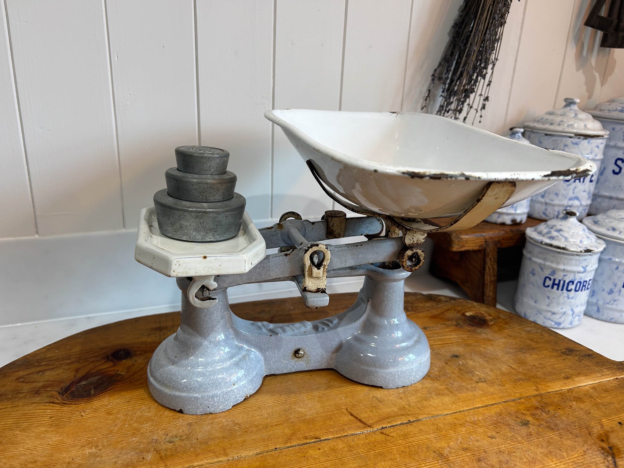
Prompt: The enamel canister near (573, 141) or the stacked metal weight near (199, 197), farther from camera?
Response: The enamel canister

Prompt: What is the longest measurement of the blue cast iron scale base near (267, 349)?
Response: Around 30.5 cm

Prompt: Longest side of the balance scale near (391, 250) — how long?
Response: Around 43.1 cm

